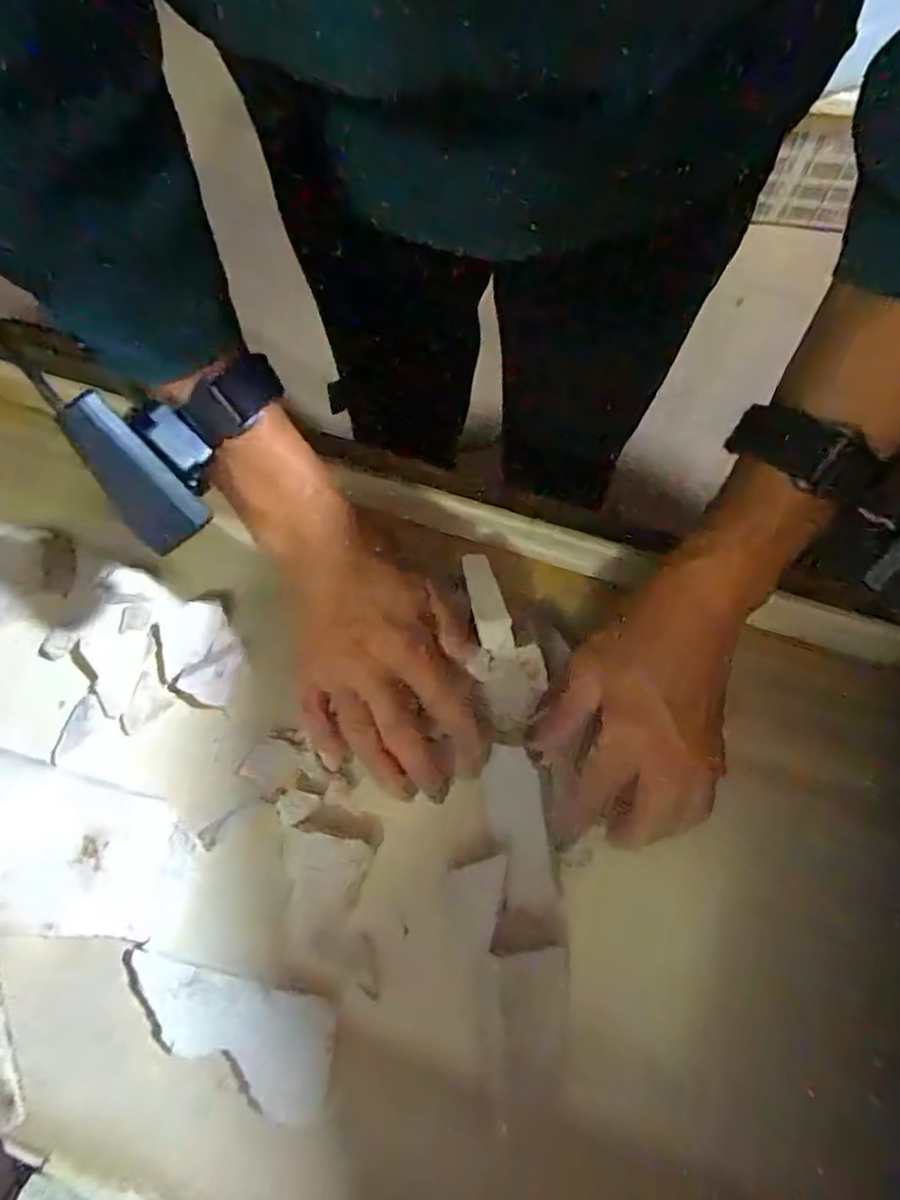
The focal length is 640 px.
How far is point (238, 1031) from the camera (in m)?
0.321
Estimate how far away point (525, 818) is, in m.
0.347
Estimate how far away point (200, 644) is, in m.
0.390
